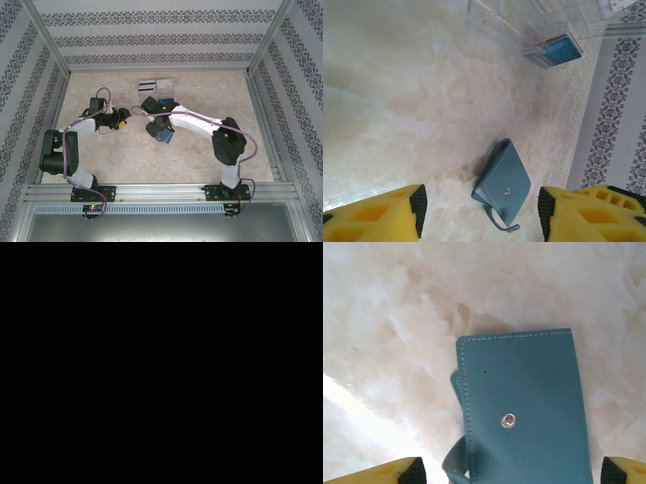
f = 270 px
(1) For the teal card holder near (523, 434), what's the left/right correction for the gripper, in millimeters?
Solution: My estimate is 6 millimetres right.
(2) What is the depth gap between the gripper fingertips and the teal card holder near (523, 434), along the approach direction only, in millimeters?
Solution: 59 millimetres ahead.
